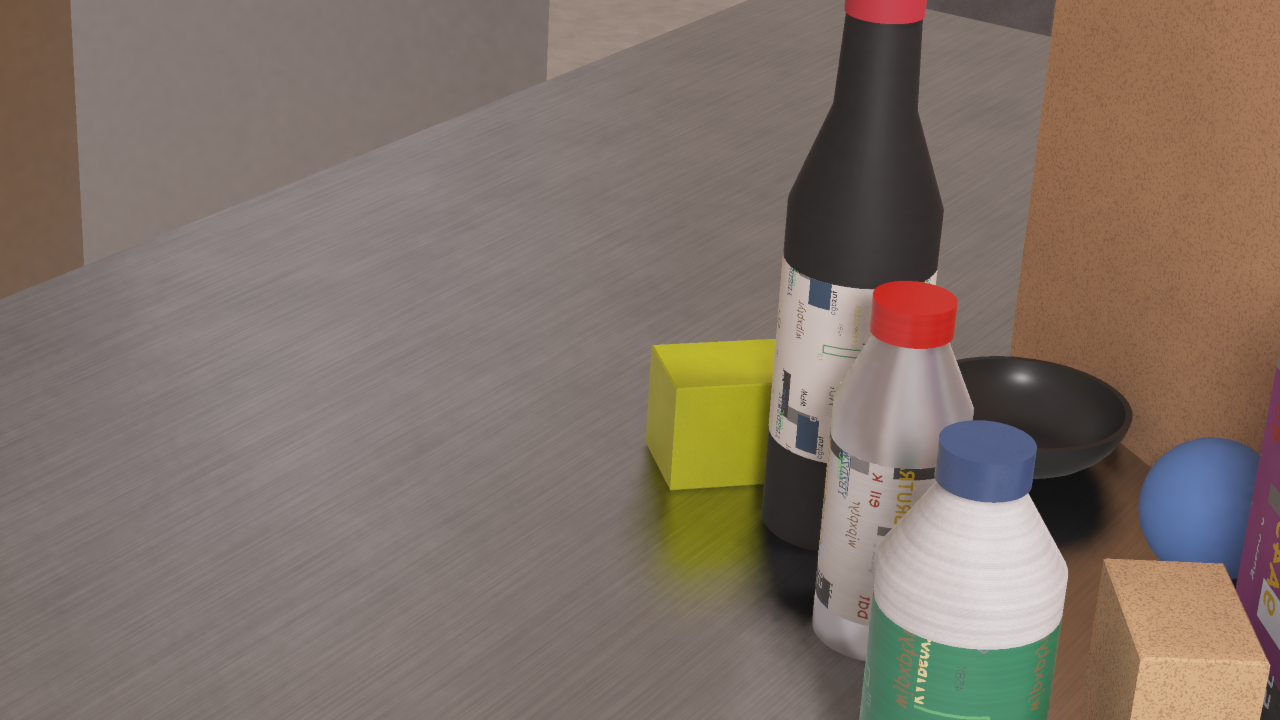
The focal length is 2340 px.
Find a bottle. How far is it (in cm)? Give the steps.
Position in the image: (967, 590)
Endpoints: (876, 564), (1066, 586)
Size in pixels = sqrt((1066 - 876)**2 + (586 - 564)**2) = 191 px
Physical size ~ 5.9 cm
Distance from the camera = focal length * physical size / size in pixels = 2340 * 5.9 / 191 = 72.3 cm
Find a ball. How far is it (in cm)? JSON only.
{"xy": [1200, 502], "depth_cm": 89.5}
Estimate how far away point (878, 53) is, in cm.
86.0
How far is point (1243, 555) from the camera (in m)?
0.790
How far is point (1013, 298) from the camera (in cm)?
117.7
